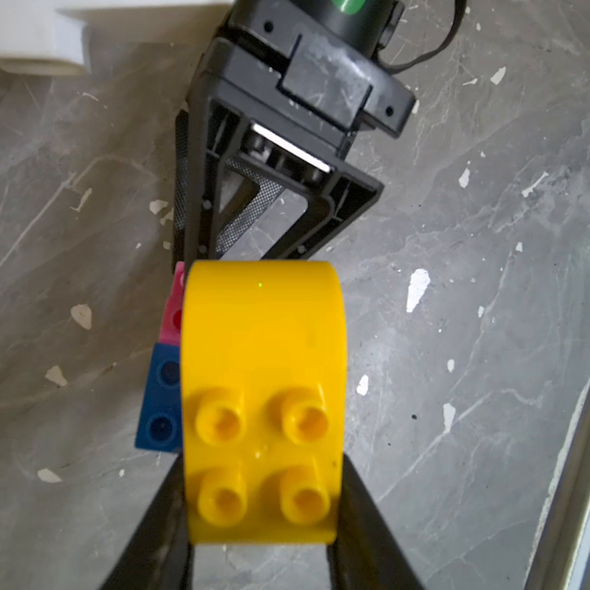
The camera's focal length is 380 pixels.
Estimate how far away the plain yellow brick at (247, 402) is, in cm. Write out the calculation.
True size ~ 3.2 cm
Edge pixels: (182, 402), (345, 402)
Size in the image = 345 - 182 = 163 px
Depth = focal length * true size / size in the image = 380 * 3.2 / 163 = 7.5 cm
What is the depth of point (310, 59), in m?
0.121
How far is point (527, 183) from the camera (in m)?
0.254
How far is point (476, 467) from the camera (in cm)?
21.8
